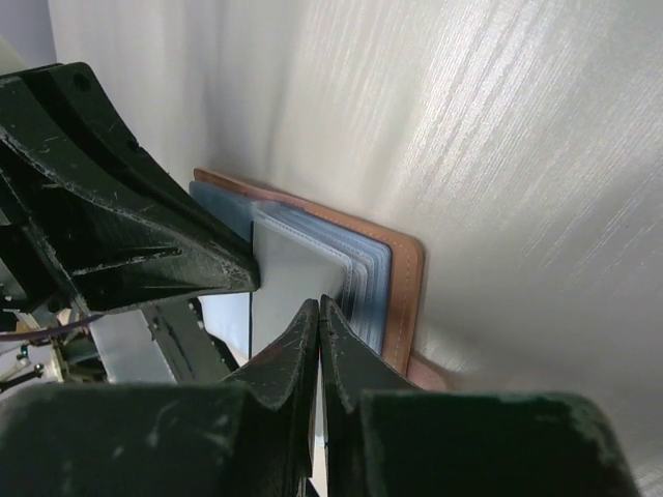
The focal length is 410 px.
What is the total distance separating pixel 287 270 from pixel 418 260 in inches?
2.49

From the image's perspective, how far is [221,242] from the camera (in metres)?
0.177

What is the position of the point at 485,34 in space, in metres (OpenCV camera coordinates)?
(0.036, -0.051, 0.095)

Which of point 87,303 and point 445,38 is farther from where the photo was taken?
point 87,303

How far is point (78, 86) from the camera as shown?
17.3 centimetres

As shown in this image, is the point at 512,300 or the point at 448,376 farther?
the point at 448,376

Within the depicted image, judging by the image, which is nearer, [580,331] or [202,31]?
[580,331]

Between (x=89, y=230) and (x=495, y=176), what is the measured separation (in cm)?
16.6

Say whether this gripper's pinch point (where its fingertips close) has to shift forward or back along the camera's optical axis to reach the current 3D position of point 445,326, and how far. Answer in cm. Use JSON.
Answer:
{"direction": "back", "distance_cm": 2.5}

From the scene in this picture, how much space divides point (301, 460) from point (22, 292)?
173 mm

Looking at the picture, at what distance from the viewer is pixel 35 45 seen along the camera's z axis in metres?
0.548

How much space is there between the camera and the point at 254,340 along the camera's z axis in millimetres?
208

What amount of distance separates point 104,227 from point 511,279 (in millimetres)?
162

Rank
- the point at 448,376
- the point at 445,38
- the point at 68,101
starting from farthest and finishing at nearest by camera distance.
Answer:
the point at 68,101
the point at 448,376
the point at 445,38

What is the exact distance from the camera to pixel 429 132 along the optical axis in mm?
113

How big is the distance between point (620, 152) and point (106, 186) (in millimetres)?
168

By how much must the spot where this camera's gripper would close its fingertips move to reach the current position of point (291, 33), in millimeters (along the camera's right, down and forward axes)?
(-11, -101, 1)

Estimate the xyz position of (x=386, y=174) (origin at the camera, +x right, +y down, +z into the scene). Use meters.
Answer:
(0.018, -0.025, 0.129)

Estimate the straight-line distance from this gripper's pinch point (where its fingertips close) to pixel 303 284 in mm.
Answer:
17

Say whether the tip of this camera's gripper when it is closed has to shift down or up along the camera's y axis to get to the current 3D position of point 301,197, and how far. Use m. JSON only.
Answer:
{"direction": "up", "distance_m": 0.043}

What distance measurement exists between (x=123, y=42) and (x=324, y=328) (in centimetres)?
30.3

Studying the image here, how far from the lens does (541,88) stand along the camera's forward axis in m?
0.088

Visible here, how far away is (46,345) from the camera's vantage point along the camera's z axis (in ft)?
8.397

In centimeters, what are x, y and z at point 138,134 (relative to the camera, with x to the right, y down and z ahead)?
(-15.5, -9.4, 32.3)

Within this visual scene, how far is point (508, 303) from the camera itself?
10.6 cm

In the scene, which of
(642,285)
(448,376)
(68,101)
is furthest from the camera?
(68,101)

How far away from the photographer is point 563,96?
0.085 meters
